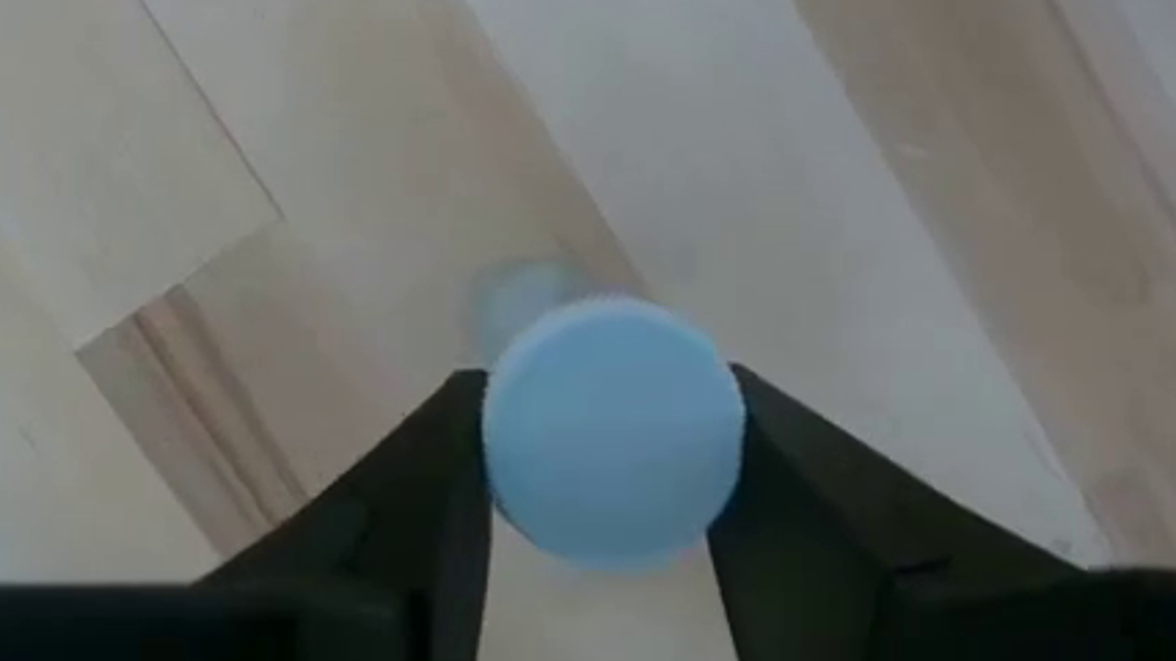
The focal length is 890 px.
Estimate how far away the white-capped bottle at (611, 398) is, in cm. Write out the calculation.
Actual size ≈ 2.7 cm
Edge pixels: (611, 293), (611, 568)
Size in pixels = 568 - 293 = 275 px
Distance from the camera = focal length * actual size / size in pixels = 890 * 2.7 / 275 = 8.7 cm
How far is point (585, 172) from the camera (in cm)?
14.5
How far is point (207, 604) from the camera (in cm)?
3.5
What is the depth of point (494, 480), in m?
0.086
